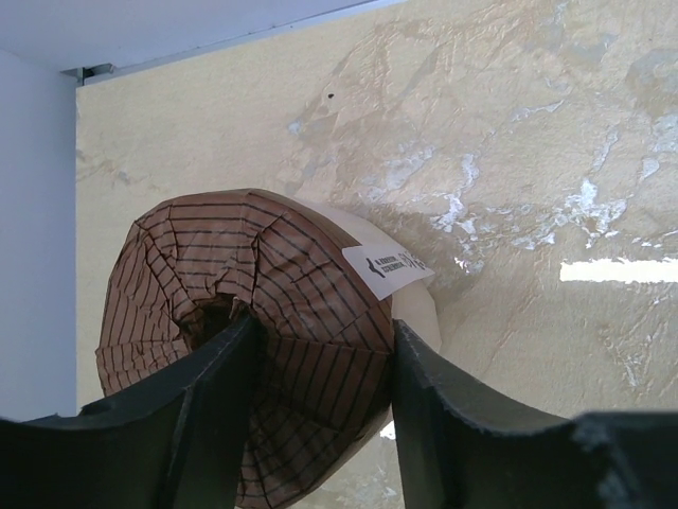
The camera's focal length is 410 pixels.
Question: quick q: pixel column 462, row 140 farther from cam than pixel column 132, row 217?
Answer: no

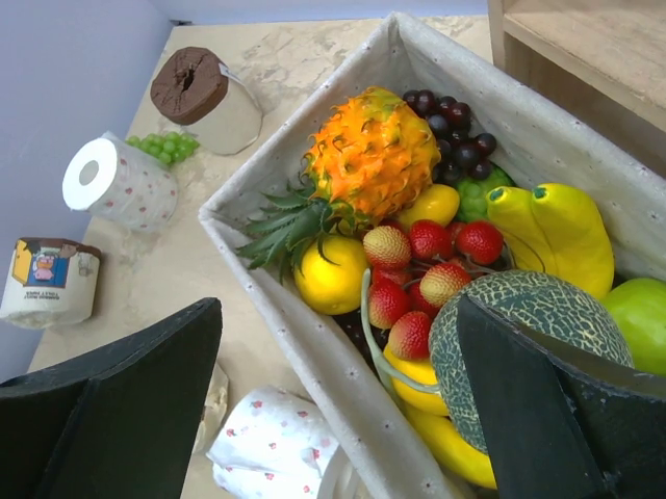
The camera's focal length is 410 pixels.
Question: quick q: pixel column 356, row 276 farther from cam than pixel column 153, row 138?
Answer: no

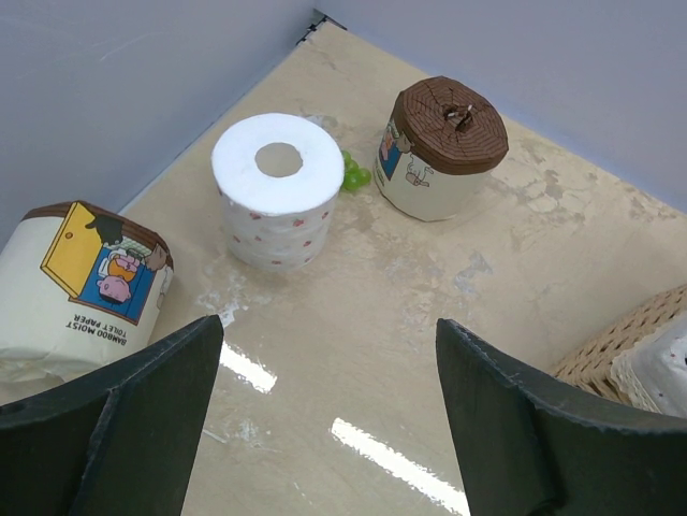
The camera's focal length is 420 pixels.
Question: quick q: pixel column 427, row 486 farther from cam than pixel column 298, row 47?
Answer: no

